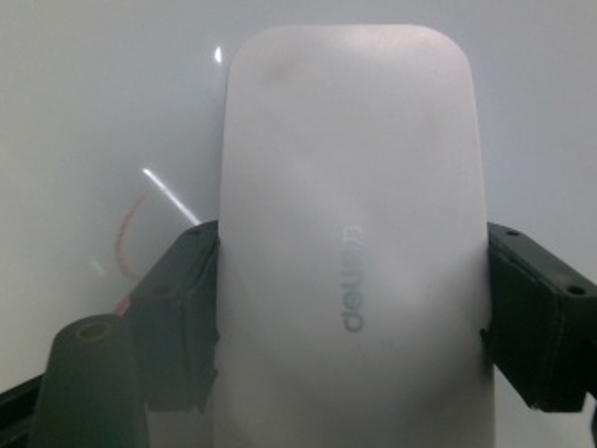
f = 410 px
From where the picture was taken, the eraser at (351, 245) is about 88 millimeters away.
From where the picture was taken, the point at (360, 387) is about 84 millimeters away.
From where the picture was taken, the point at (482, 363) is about 85 millimeters away.
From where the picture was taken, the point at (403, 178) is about 91 millimeters away.
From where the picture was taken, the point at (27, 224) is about 126 millimeters away.
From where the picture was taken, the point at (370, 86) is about 98 millimeters away.
